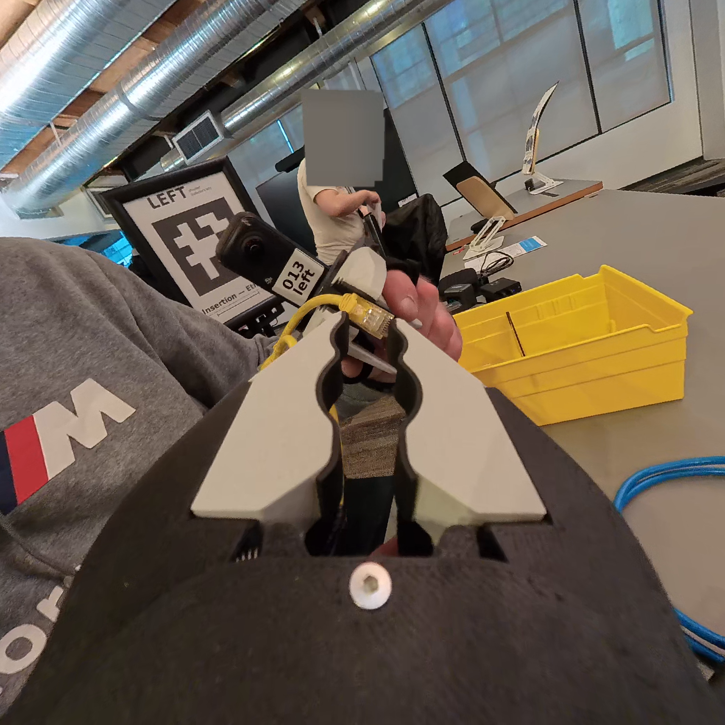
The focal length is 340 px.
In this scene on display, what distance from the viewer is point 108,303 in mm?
369

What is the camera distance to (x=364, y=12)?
3.420m

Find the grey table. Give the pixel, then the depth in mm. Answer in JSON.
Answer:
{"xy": [667, 262], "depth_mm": 637}

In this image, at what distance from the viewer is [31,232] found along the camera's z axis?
4.002 m

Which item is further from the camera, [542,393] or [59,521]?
[542,393]

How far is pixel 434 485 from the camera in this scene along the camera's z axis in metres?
0.068

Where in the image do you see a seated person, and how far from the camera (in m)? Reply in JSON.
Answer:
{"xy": [336, 218], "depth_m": 1.698}

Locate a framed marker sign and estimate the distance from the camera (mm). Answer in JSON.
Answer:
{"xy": [174, 235], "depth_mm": 651}

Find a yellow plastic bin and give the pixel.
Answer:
(579, 341)

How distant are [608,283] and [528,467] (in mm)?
531

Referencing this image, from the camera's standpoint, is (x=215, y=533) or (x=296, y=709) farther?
(x=215, y=533)

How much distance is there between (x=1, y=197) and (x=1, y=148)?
1243 mm

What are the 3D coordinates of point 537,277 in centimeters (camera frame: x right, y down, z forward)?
(47.2, -22.8, 88.9)

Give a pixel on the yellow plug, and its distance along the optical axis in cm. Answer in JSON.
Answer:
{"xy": [369, 315], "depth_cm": 14.9}

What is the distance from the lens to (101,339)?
338 millimetres

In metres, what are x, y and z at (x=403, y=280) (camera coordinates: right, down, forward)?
(0.026, -0.049, 0.201)

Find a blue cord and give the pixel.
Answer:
(676, 473)

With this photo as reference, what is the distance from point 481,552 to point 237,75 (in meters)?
5.514

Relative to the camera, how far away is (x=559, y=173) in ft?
13.838

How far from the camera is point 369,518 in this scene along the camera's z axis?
419mm

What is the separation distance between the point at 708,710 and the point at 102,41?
3.749 metres

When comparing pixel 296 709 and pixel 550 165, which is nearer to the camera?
pixel 296 709

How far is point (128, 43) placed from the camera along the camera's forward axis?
246.3 centimetres
